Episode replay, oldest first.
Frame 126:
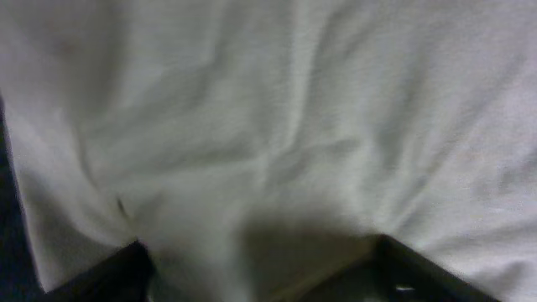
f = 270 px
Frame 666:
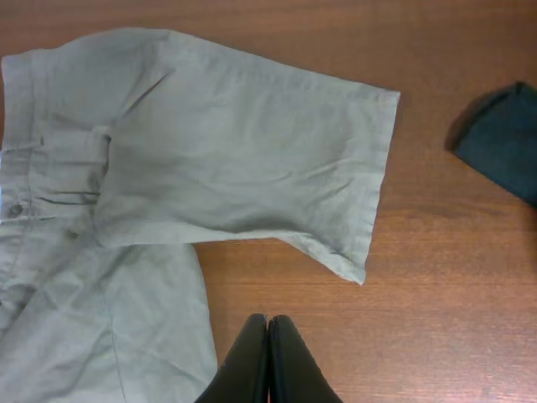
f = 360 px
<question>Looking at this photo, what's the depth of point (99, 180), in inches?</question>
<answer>17.4 in</answer>
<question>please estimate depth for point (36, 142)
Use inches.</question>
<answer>18.6 in</answer>
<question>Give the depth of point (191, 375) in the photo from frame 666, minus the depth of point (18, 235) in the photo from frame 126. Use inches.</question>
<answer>9.8 in</answer>
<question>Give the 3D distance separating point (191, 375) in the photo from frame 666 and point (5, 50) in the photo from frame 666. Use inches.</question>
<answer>21.5 in</answer>
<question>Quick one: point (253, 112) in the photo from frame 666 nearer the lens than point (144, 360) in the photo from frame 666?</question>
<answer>nope</answer>
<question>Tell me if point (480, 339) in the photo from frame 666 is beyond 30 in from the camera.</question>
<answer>nope</answer>
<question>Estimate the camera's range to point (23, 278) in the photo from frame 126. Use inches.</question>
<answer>4.2 in</answer>
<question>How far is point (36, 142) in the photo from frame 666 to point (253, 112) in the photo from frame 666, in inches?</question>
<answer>11.4 in</answer>
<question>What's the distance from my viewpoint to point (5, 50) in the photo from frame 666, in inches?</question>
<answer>21.3 in</answer>
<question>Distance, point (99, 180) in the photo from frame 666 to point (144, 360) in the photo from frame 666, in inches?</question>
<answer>8.7 in</answer>
